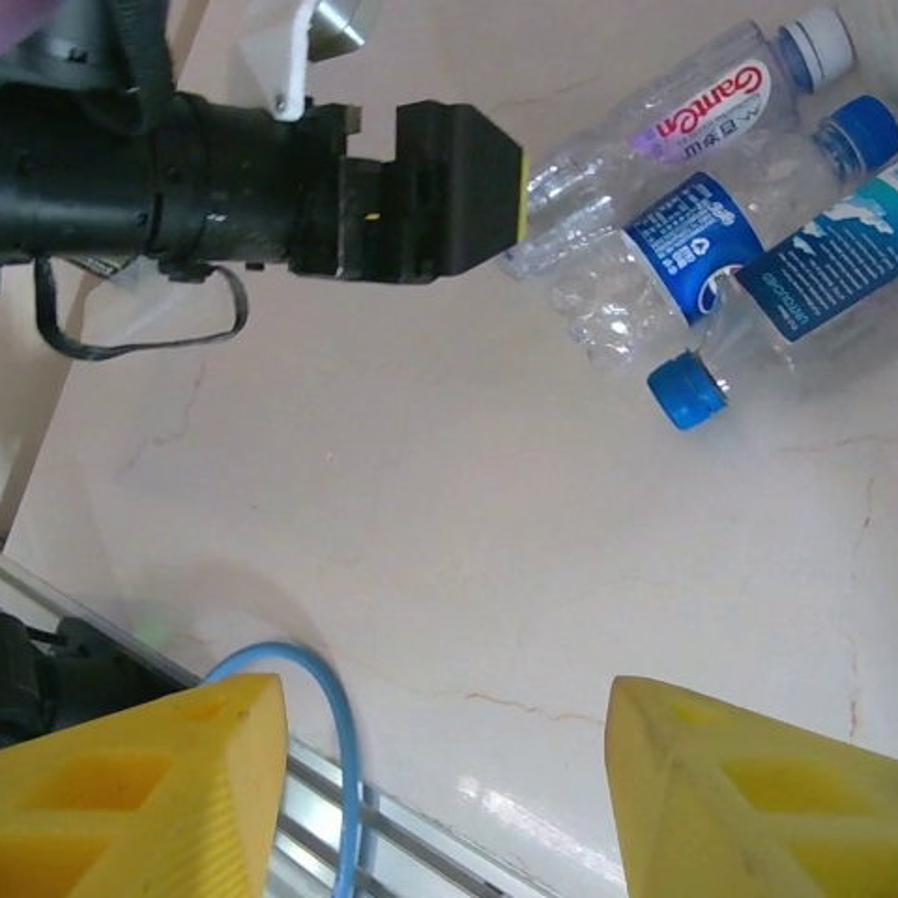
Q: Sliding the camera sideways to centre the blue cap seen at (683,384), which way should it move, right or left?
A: right
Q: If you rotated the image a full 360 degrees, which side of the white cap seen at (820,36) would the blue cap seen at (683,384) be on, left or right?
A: left
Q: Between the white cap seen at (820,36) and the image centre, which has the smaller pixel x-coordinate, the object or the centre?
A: the centre
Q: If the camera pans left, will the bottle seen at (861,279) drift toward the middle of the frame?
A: no
